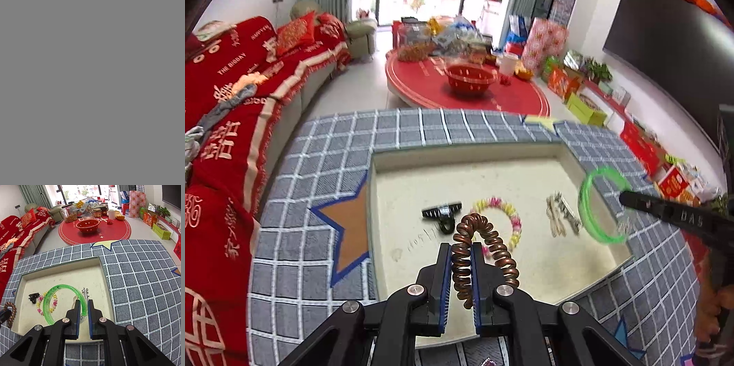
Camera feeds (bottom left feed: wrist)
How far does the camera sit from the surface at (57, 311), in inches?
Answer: Maybe 8.2 inches.
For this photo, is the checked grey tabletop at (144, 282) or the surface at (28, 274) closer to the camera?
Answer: The checked grey tabletop at (144, 282) is closer.
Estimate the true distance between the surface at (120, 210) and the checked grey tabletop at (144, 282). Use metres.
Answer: I get 3.038 metres.
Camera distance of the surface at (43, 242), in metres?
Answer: Its depth is about 1.586 metres.
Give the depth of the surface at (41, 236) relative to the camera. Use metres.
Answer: Around 1.436 metres.
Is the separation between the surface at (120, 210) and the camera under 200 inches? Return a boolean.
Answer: True
